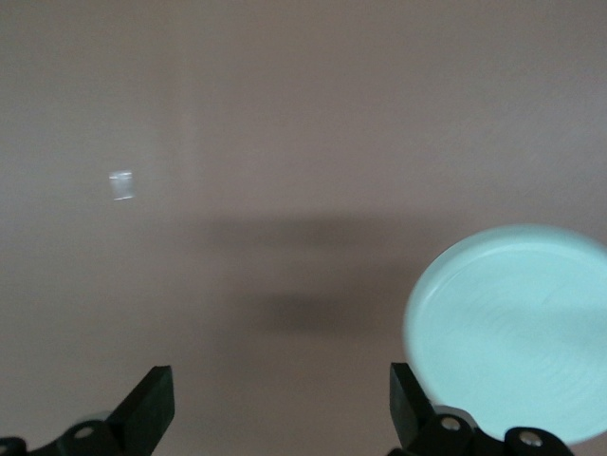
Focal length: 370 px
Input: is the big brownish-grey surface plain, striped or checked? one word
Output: Plain
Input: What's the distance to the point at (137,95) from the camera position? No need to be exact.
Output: 37 cm
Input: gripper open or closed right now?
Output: The gripper is open, with a wide gap between its two fingers.
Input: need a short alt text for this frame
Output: Wrist camera view of a pale turquoise round dish on a plain brownish-grey surface, with two black gripper fingers at the bottom edge.
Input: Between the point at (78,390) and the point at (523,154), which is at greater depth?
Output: the point at (78,390)
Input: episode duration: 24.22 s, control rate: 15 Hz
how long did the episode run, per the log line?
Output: The episode ran for 24.22 s.
